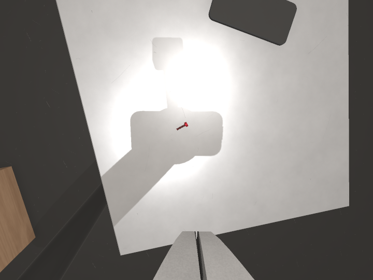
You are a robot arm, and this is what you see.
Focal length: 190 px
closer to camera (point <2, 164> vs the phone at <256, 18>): the phone at <256, 18>
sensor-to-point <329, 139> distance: 419 millimeters
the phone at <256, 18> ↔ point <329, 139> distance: 299 millimeters
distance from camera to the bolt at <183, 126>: 374 millimeters
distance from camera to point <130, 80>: 356 millimeters
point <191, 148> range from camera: 389 millimeters
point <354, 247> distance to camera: 1490 millimeters
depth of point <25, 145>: 1114 millimeters
